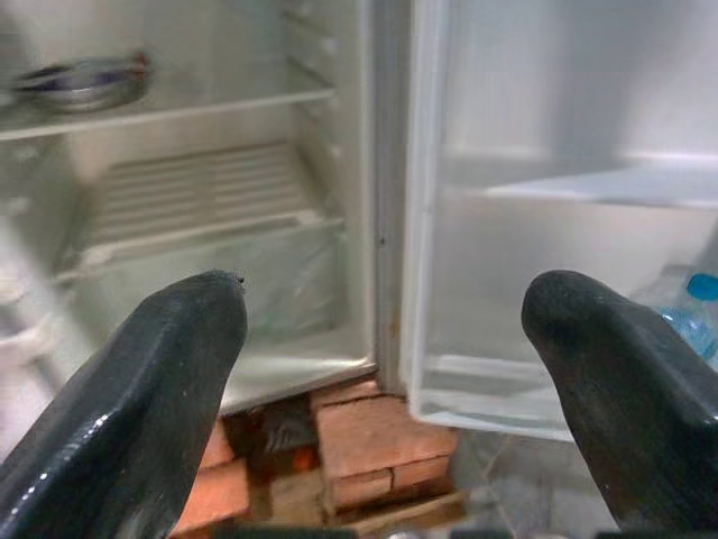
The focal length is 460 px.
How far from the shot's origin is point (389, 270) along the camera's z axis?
56.7 cm

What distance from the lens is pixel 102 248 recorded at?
57.6 cm

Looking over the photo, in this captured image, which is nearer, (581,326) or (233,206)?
(581,326)

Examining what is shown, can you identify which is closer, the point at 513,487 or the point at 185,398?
the point at 185,398

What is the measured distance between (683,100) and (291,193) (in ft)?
1.556

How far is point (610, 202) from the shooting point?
15.75 inches

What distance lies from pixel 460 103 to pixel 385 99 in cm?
10.2

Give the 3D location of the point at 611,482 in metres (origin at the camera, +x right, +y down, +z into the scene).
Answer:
(0.041, 0.035, 0.075)

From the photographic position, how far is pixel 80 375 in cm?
6.1

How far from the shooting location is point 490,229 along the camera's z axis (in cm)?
43.6

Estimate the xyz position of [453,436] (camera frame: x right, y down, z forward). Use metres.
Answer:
(0.143, 0.260, 0.716)

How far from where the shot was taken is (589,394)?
0.261 ft

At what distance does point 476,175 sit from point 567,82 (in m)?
0.101

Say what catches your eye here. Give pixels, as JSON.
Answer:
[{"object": "blue-capped clear bottle", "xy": [686, 314]}]

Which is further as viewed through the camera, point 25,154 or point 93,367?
point 25,154

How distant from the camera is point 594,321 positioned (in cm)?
7.8

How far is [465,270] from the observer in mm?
466

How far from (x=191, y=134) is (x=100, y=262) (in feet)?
1.017
